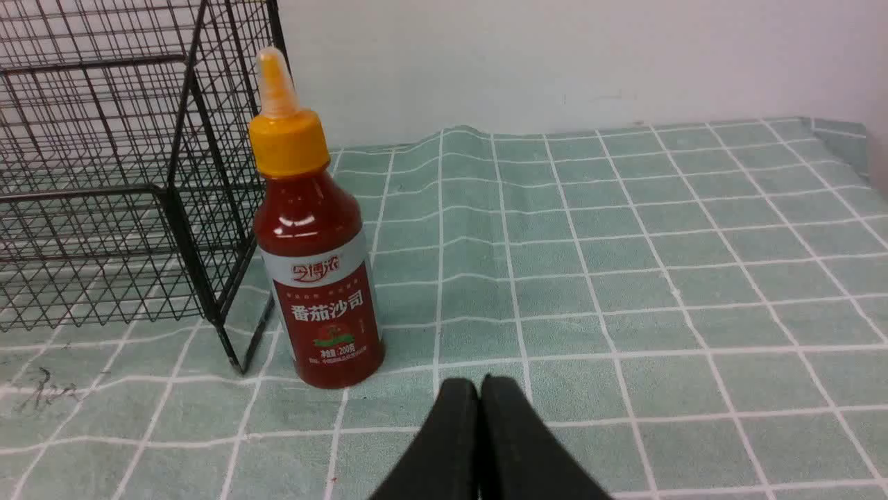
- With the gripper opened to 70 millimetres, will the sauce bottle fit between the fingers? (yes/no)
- Yes.
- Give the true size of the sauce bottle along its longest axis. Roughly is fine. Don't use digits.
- One hundred seventy-one millimetres.
